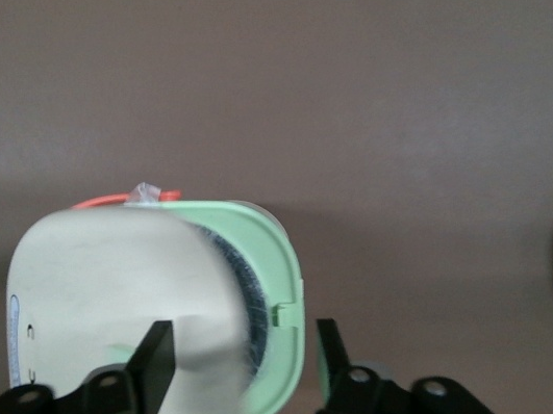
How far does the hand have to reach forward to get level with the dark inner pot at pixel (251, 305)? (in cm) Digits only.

9.1

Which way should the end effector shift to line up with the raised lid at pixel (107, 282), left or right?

left

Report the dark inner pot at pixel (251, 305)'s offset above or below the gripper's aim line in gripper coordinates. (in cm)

3.1 down

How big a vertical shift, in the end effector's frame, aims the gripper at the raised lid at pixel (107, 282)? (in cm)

0.9 up

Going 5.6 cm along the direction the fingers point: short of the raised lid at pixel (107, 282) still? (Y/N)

N

